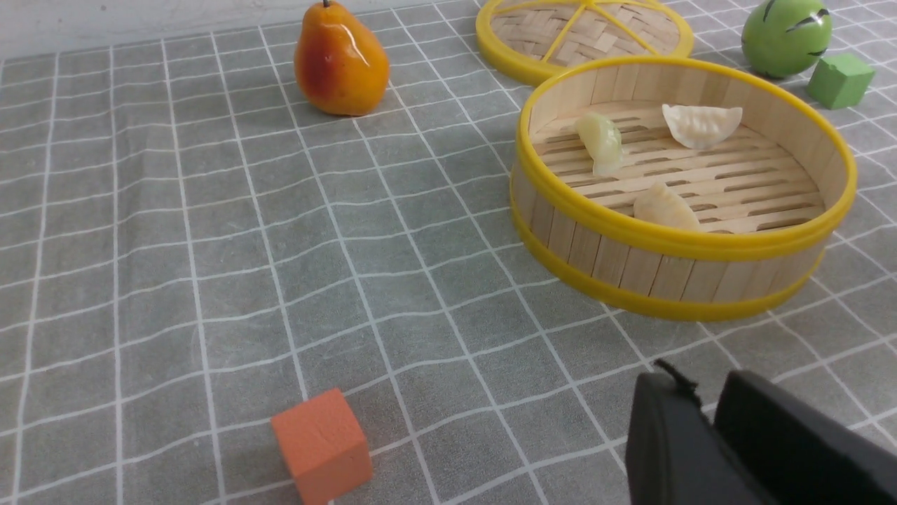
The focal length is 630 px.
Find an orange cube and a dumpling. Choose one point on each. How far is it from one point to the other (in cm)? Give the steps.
Orange cube: pixel (322, 440), depth ≈ 29.1 cm
Dumpling: pixel (702, 125), depth ≈ 47.0 cm
Gap in the image plane ≈ 30.5 cm
Depth gap = 47.0 − 29.1 = 17.9 cm
Total distance = √(gap in the image plane² + depth gap²) = √(30.5² + 17.9²) = 35.4 cm
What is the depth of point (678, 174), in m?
0.45
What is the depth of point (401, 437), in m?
0.33
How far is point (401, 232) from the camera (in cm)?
44.7
